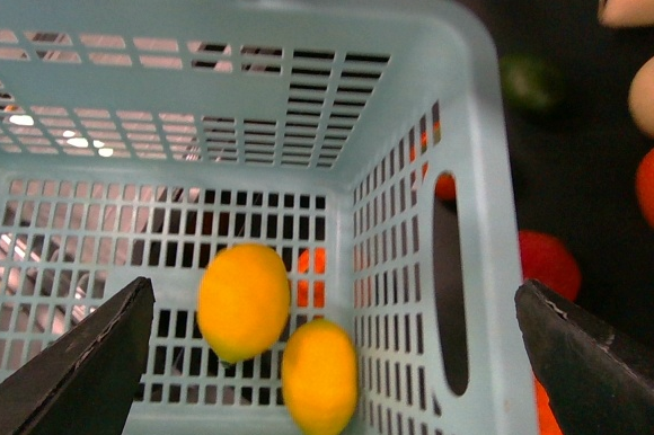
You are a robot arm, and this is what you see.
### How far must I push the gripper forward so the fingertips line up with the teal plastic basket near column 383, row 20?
It's 15.0 cm.

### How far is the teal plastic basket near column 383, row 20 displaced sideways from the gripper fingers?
Close to 3.5 cm right.

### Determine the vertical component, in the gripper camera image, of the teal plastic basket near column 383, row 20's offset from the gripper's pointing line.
Looks like 3.5 cm up.

